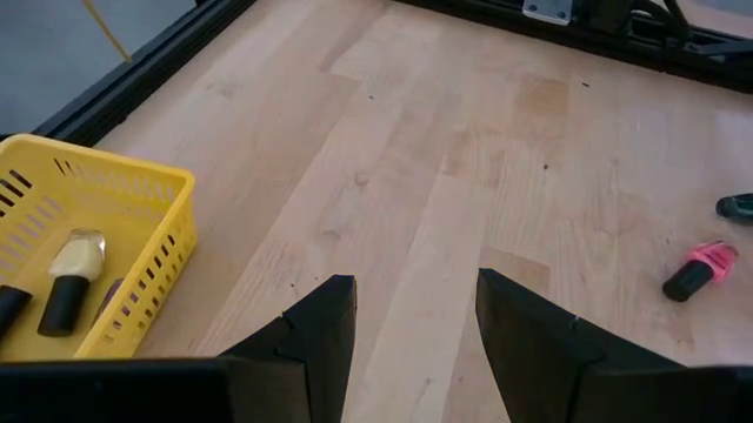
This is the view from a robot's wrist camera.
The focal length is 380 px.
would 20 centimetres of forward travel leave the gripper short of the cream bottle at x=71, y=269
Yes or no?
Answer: No.
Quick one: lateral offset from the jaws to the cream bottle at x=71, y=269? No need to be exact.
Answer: Left by 18 centimetres.
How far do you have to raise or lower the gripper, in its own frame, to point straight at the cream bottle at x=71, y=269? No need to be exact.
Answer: Down by 5 centimetres.
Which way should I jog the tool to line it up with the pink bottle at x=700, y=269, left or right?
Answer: Right.
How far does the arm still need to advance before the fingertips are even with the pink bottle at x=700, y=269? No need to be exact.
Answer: 13 centimetres.
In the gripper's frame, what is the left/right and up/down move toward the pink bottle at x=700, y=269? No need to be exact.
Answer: Right by 20 centimetres; down by 6 centimetres.
